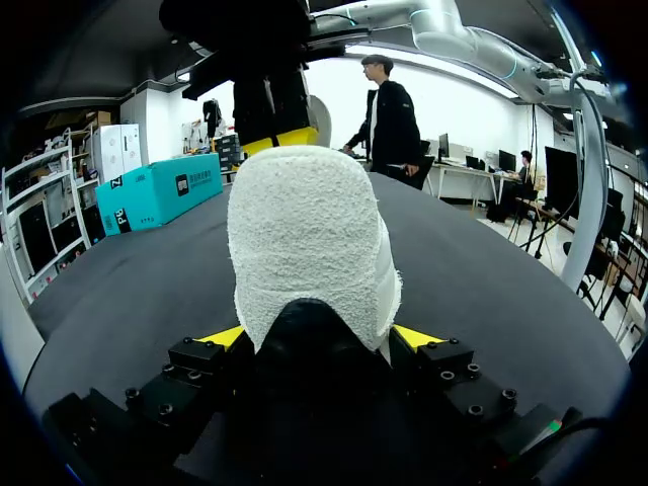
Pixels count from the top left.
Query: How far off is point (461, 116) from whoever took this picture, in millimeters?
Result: Close to 2651 millimeters.
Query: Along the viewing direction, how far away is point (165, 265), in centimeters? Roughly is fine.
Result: Maybe 23 centimeters.
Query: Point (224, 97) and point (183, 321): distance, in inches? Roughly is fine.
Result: It's about 147 inches.
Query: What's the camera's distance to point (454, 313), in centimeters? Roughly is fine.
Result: I'd say 14 centimeters.
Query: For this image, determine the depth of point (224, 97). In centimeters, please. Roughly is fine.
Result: The camera is 254 centimeters from point (224, 97).
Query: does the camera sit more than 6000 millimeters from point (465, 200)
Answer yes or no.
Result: No
